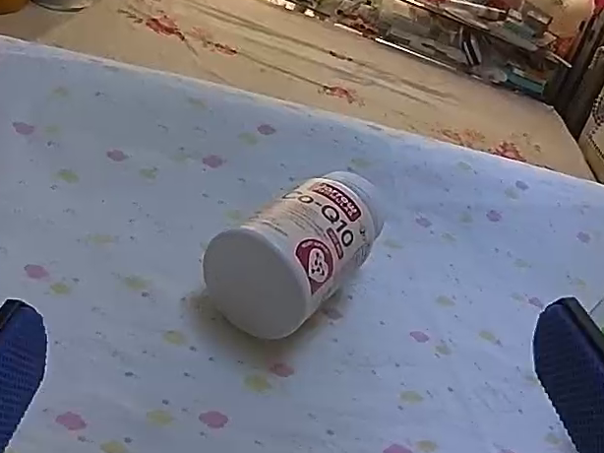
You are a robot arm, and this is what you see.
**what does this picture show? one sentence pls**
A white Co-Q10 bottle lying on its side on a patterned cloth, seen between two dark blue gripper fingers.

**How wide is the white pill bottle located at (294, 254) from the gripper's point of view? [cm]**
4 centimetres wide.

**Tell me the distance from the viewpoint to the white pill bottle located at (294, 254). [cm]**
It's 22 centimetres away.

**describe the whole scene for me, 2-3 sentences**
A white Co-Q10 supplement bottle with a red and white label lies on its side on a pale cloth printed with small pink and yellow shapes. Behind it is a beige cloth with a red floral pattern, with a clutter of assorted items along the top right. Dark blue gripper fingers show at the left and right edges.

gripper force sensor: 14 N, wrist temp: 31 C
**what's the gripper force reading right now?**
14 N

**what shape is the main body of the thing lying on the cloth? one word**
Cylindrical

